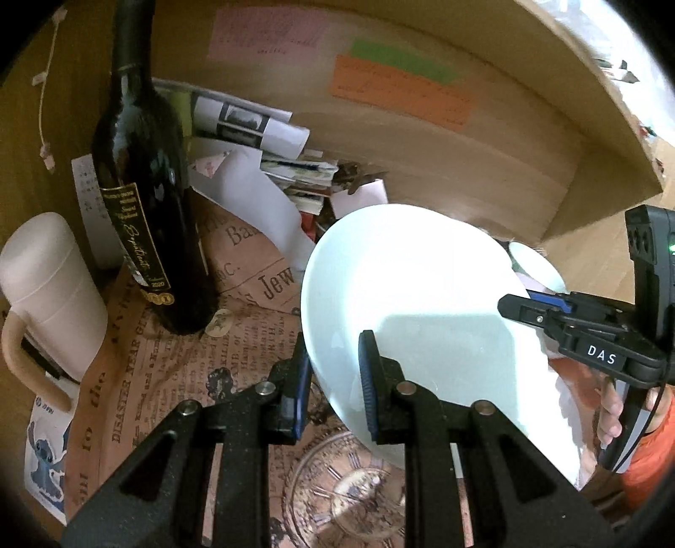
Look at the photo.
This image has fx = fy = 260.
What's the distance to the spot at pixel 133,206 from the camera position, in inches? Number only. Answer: 4.8
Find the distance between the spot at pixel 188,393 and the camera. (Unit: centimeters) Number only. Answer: 17.3
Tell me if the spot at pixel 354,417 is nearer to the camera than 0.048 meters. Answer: no
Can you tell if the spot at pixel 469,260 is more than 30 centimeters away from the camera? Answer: no
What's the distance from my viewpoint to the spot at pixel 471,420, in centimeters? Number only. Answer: 6.3
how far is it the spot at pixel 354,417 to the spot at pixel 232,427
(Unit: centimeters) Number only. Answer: 4.8
